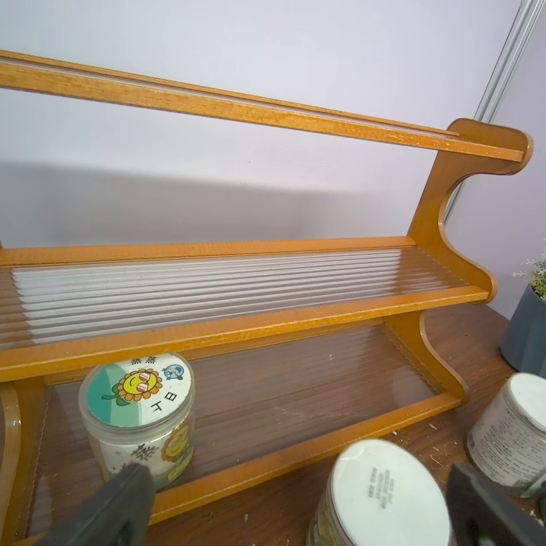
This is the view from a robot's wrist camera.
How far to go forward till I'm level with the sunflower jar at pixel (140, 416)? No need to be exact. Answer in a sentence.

Along where the gripper points, the separation between its tips and the sunflower jar at pixel (140, 416) is 4 inches.

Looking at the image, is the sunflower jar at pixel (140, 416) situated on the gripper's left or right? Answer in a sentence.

Horizontally, the sunflower jar at pixel (140, 416) is offset from the gripper to the left.

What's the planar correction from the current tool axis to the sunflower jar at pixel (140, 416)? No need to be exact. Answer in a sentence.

Aligning the claw with the sunflower jar at pixel (140, 416) in the tool frame takes 4 inches left and 3 inches down.

